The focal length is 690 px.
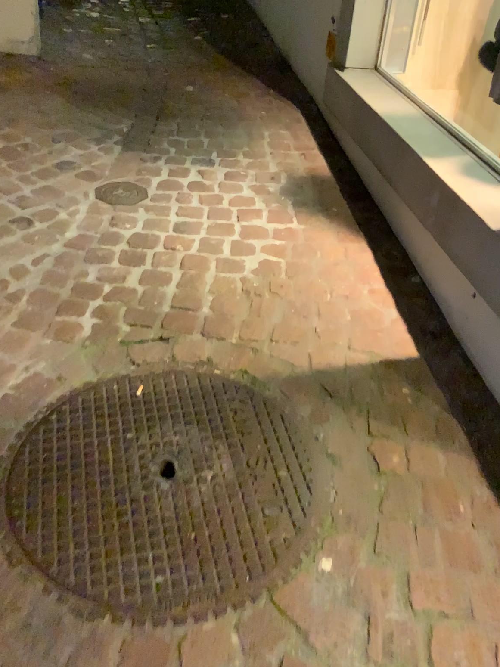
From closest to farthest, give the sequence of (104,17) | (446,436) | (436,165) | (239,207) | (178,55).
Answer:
1. (446,436)
2. (436,165)
3. (239,207)
4. (178,55)
5. (104,17)

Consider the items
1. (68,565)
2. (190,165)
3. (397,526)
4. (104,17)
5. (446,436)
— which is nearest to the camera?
(68,565)

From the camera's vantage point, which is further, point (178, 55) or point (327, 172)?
point (178, 55)

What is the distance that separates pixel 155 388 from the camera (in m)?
1.78

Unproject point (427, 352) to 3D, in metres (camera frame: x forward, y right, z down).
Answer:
(1.95, 0.50, 0.05)

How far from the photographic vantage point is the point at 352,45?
9.50ft

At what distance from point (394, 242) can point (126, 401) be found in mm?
1173

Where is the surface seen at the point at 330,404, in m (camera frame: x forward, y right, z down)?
(1.77, 0.21, 0.18)

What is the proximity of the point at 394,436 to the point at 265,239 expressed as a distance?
0.96 m

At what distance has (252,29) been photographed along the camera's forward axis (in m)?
4.53

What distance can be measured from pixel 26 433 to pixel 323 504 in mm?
709

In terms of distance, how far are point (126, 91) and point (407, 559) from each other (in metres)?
2.83

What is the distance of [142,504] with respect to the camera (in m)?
1.48

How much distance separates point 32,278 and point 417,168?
1.25 meters

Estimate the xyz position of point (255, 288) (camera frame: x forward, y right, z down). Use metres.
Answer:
(2.15, 0.02, -0.14)

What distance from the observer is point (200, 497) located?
1501mm

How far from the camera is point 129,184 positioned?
2632 mm

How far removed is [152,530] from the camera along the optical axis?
1426 millimetres

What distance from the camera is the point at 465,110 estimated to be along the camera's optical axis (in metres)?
3.32

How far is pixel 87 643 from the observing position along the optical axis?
123 centimetres

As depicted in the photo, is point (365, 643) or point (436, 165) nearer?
point (365, 643)

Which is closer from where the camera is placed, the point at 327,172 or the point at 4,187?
the point at 4,187

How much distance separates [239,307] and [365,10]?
1.60 meters
